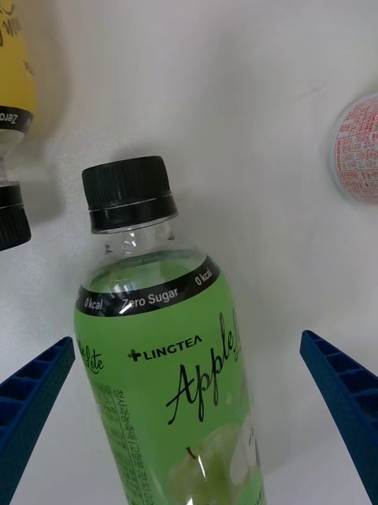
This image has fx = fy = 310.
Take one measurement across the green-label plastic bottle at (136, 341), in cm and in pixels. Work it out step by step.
True size ≈ 5.7 cm
Endpoints: (80, 351), (236, 325)
Apparent size = √((236 − 80)² + (351 − 325)²) = 158 px
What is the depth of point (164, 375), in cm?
9.8
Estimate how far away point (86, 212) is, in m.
0.145
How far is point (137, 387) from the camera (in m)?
0.099
